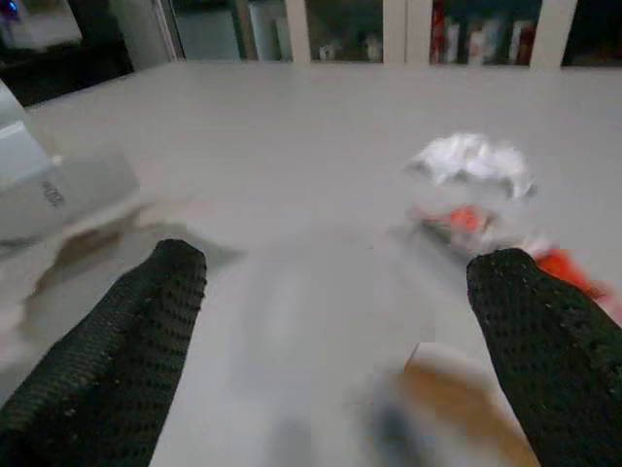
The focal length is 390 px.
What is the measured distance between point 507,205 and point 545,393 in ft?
0.753

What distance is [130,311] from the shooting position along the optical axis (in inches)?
2.66

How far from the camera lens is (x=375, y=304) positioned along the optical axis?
210 millimetres

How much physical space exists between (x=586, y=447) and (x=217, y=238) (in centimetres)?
24.6

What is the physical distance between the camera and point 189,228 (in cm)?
29.8

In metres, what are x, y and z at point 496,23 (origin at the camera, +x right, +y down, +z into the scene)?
(0.486, -0.533, 1.002)

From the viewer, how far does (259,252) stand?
10.24 inches

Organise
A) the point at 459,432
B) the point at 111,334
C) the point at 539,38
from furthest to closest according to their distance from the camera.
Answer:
the point at 539,38, the point at 459,432, the point at 111,334

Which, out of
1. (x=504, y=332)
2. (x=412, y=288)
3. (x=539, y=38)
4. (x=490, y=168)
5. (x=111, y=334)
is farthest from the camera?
(x=539, y=38)

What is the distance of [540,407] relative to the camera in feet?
0.234

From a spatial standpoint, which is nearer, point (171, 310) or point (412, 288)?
point (171, 310)

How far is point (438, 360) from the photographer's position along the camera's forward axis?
17.3cm

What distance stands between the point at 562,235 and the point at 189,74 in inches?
29.08

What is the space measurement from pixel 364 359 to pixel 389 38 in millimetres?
1068

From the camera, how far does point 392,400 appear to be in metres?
0.162

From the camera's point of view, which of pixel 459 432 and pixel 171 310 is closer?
pixel 171 310

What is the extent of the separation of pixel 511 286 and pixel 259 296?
0.162 meters

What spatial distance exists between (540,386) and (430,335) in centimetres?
11.8

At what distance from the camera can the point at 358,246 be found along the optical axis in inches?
9.94

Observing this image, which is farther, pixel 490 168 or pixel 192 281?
pixel 490 168

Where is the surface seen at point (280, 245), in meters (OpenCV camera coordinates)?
(-0.018, 0.009, 0.264)

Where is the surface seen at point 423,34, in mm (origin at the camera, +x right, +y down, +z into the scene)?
(300, -508, 1009)

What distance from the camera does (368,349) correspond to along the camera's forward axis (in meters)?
0.185
